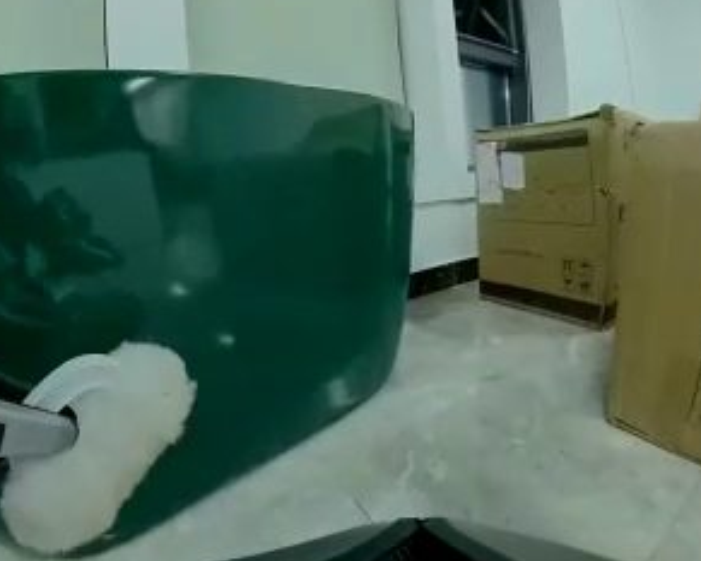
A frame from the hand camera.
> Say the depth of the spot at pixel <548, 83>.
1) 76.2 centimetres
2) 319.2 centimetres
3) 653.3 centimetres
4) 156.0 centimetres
4)
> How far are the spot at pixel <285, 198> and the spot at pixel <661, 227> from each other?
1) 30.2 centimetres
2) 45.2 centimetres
2)
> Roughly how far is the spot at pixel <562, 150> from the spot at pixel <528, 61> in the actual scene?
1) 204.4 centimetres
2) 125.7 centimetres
2)
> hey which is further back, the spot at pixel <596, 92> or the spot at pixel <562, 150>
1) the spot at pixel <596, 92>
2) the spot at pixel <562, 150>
1)
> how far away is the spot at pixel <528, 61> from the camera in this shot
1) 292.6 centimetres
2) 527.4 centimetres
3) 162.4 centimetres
3)
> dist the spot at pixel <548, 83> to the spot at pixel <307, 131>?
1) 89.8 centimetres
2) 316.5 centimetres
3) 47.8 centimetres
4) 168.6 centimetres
4)
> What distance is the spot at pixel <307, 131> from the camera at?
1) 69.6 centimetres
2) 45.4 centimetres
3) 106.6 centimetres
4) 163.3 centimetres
2)
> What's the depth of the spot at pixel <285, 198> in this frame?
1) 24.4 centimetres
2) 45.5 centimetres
2)
